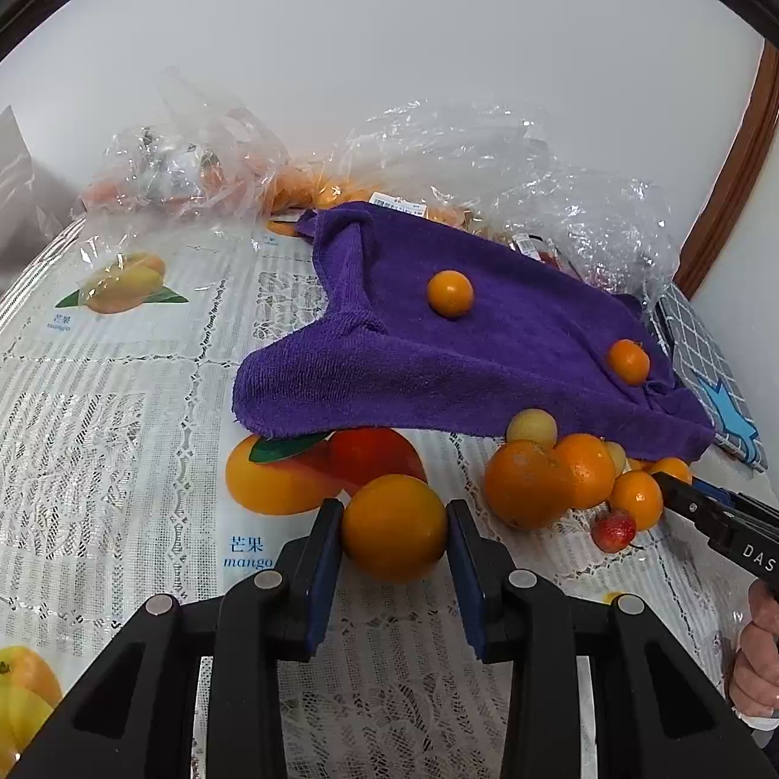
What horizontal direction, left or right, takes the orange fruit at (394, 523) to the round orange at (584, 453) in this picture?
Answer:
Right.
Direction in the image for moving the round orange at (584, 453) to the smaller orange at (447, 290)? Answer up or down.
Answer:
Up.
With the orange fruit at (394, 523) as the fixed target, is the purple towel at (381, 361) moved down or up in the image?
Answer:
Down.
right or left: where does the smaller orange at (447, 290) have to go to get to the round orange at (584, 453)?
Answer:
Right.
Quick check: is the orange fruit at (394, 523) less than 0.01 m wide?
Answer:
No.
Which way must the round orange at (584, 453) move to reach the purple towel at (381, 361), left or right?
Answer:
Left.
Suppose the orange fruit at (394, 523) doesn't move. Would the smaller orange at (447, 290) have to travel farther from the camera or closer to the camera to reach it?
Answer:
Closer.
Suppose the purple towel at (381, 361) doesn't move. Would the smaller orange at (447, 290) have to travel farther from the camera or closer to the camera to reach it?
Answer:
Closer.
